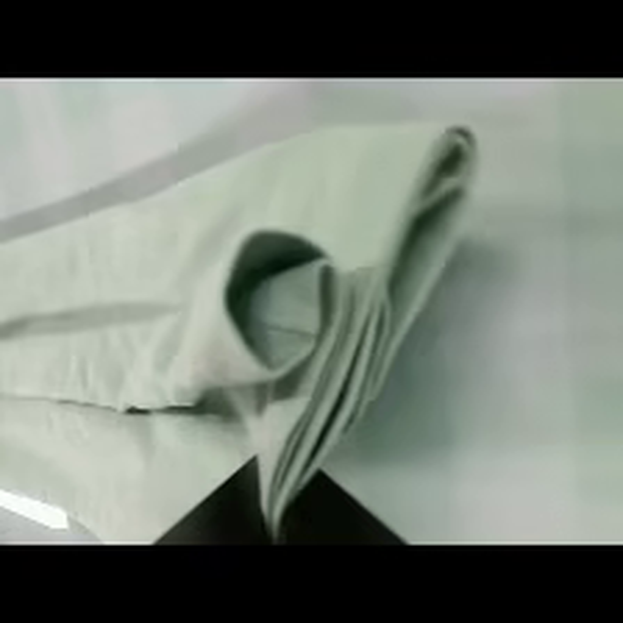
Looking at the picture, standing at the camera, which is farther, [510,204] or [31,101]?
[31,101]

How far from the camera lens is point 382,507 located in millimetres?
226

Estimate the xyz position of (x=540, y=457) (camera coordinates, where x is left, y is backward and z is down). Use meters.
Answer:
(-0.081, -0.191, 0.033)

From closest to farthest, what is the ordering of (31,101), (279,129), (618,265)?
(618,265) < (279,129) < (31,101)

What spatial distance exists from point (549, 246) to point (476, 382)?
46 mm

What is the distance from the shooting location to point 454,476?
209mm

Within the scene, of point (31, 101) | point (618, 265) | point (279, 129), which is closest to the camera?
point (618, 265)

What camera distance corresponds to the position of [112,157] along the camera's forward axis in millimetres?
297

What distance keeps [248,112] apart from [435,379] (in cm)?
11.9

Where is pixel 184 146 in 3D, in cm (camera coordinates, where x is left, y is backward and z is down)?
(3.5, -26.3, -8.3)

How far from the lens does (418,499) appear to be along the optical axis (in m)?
0.219

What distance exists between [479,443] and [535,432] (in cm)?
1.7

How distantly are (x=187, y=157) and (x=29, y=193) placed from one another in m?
0.130

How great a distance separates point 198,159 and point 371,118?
0.084 meters

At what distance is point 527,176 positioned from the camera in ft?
0.572

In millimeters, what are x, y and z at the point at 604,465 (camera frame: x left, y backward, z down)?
(-94, -179, 34)

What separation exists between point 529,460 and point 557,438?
0.012 metres

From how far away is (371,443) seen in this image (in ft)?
0.730

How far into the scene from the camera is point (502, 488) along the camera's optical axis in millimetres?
202

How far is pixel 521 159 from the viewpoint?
0.174m

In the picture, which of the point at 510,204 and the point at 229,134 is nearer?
the point at 510,204

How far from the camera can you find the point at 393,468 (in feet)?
0.724
